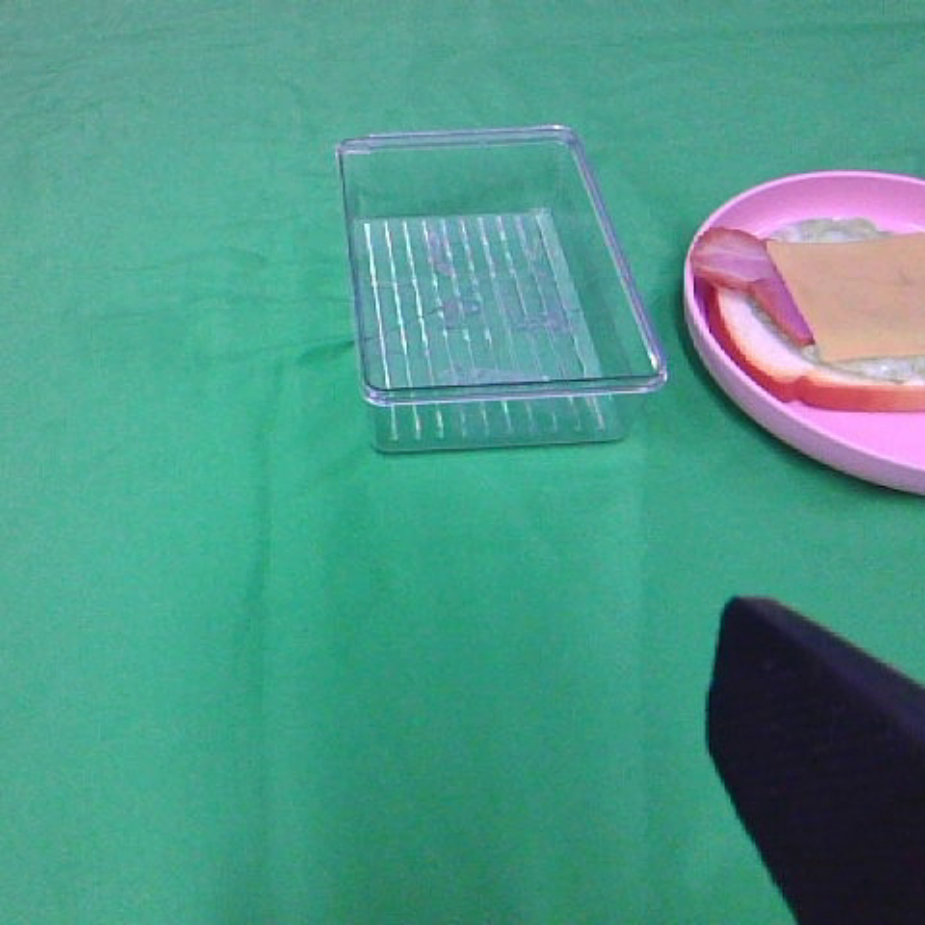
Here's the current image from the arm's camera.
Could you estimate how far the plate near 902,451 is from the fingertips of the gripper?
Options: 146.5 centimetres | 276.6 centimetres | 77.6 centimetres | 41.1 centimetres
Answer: 41.1 centimetres
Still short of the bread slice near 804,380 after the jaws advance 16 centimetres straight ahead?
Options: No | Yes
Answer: Yes
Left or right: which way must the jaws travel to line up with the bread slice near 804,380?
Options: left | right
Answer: right
